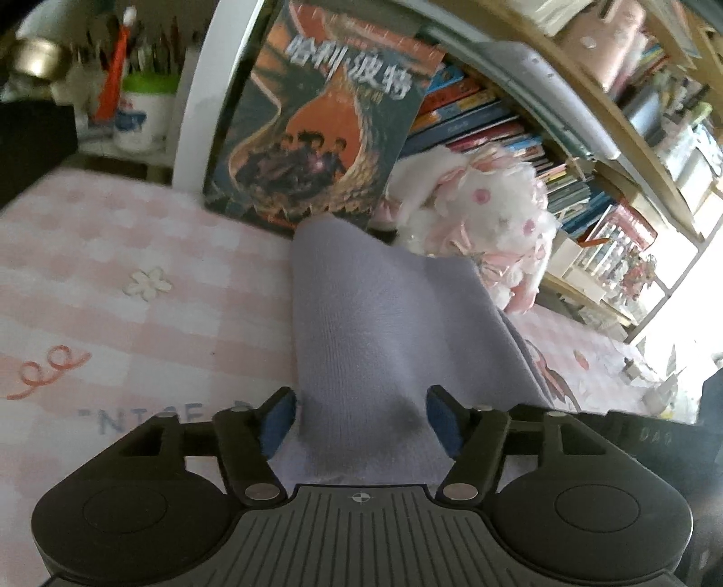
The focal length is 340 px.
Need the farther of the point at 223,454 and the pink desk at 136,325 from the camera.
1. the point at 223,454 2. the pink desk at 136,325
2
Need the farther of the lilac garment at 389,325 and the point at 359,248 from the camera.
1. the point at 359,248 2. the lilac garment at 389,325
1
Need the farther of the point at 521,82 and the point at 593,407 from the camera.
1. the point at 521,82 2. the point at 593,407
2
